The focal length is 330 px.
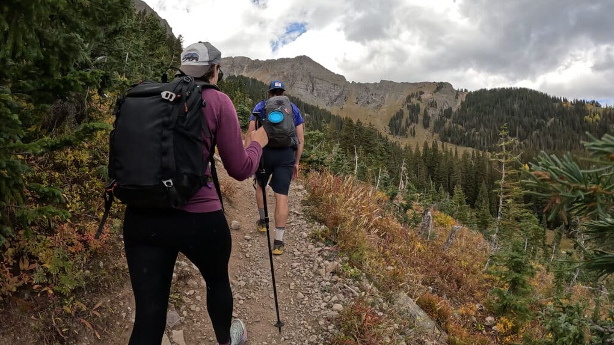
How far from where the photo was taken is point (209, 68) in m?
2.55

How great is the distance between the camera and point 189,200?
2189 mm

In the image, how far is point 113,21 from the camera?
14.5 ft

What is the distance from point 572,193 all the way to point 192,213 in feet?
6.68

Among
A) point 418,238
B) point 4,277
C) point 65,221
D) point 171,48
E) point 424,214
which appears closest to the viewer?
point 4,277

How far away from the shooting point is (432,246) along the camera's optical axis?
29.6 feet

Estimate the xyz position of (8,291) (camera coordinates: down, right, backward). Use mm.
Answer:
(1112, -2792, -3085)

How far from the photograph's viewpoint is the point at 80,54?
304 cm

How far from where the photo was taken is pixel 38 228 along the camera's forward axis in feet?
12.1

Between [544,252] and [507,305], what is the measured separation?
49074 millimetres

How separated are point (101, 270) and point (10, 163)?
1.89 m

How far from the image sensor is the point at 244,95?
2021 inches

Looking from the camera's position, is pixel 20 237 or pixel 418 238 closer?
pixel 20 237

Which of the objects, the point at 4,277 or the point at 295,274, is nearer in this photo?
the point at 4,277

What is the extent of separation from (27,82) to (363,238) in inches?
198

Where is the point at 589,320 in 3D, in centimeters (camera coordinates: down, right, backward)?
(117, 224, -262)

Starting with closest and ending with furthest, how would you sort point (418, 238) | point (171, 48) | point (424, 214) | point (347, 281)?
point (347, 281)
point (418, 238)
point (424, 214)
point (171, 48)

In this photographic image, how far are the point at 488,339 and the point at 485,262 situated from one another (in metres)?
6.27

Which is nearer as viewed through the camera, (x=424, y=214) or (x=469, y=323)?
(x=469, y=323)

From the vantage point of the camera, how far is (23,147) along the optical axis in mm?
2348

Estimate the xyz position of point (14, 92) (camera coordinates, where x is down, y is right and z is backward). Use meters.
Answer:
(-0.68, -2.50, -2.81)

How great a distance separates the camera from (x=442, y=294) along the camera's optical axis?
683 centimetres

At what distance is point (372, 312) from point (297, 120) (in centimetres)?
295
